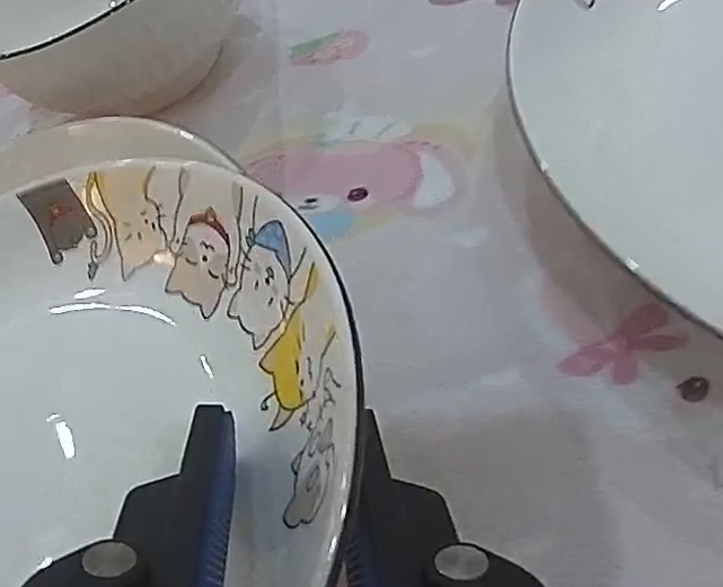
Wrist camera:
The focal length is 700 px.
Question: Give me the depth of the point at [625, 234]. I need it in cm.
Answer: The depth is 15.8 centimeters.

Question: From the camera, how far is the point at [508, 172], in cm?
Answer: It's 18.5 centimeters away.

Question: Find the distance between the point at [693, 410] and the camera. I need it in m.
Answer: Maybe 0.136 meters.

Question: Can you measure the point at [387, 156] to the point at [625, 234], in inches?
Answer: My estimate is 2.9 inches.

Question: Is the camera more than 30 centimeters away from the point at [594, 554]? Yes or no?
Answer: No.

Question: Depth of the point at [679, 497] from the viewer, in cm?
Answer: It's roughly 12.8 centimeters from the lens.

